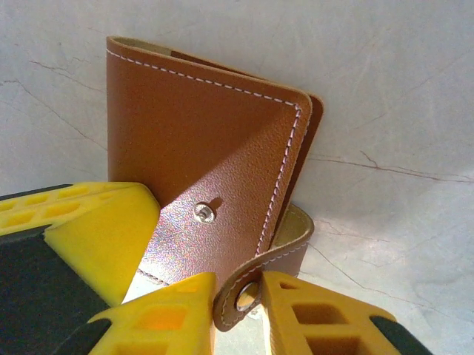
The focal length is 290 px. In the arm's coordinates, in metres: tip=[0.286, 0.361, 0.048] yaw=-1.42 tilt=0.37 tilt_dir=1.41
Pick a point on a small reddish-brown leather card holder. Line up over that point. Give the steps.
Small reddish-brown leather card holder: at (216, 137)
Spot straight below the gripper: (238, 288)
Offset right in the image ≈ -0.011 m
Offset up in the image ≈ 0.045 m
Image right, in the arm's axes = (cos(yaw), sin(yaw)) = (cos(-1.42), sin(-1.42)) = (0.150, -0.989)
Image up, in the arm's axes = (-sin(yaw), cos(yaw)) = (0.989, 0.150)
Move = offset right × image right + offset up × image up = -0.011 × (0.150, -0.989) + 0.045 × (0.989, 0.150) = (0.043, 0.018) m
New position = tip + move = (0.286, 0.361) + (0.043, 0.018) = (0.329, 0.379) m
Length of the move = √(0.043² + 0.018²) = 0.047 m
Lined up already (within 0.02 m)? 0.047 ≥ 0.02, so no
